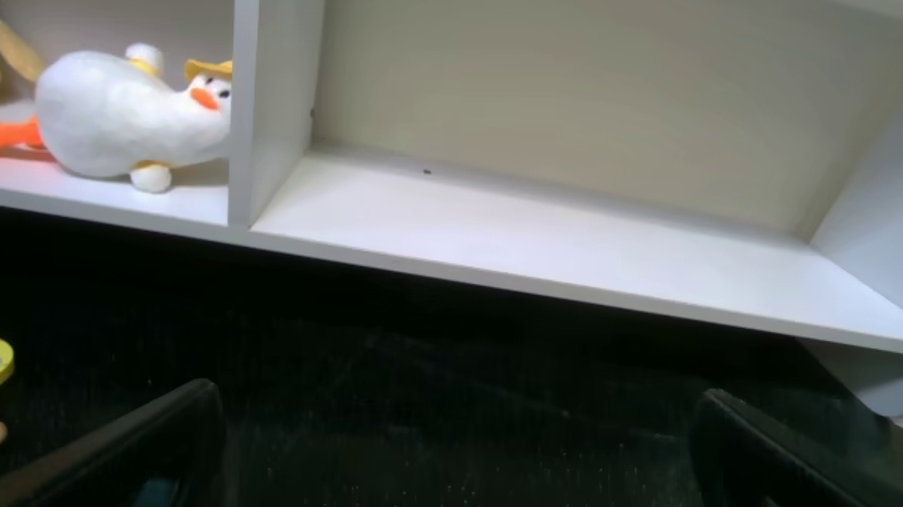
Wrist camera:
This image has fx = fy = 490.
### How far apart are the fingertips and the white duck?
approx 28.5cm

